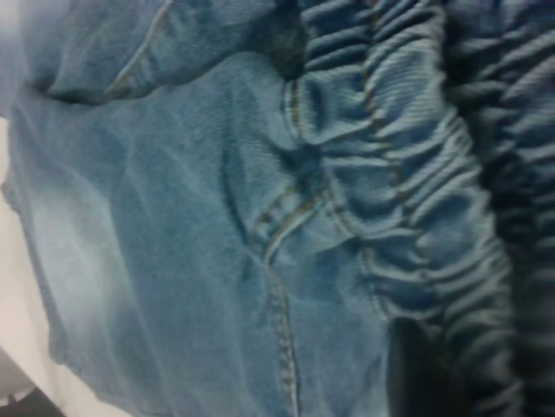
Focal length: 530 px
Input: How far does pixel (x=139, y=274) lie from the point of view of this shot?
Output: 29.4 cm
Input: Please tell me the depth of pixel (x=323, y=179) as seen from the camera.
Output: 13.7 cm
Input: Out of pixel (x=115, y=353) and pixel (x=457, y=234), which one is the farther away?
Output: Pixel (x=115, y=353)
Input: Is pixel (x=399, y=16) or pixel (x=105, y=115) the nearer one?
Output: Pixel (x=399, y=16)
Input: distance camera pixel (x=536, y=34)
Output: 10.6 cm
